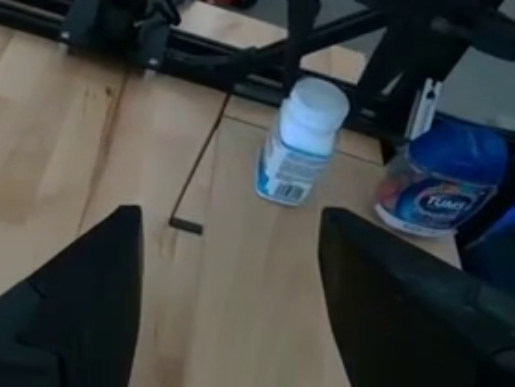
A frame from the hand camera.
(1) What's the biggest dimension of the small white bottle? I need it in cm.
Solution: 9.2 centimeters.
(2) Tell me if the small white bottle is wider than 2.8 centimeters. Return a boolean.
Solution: true
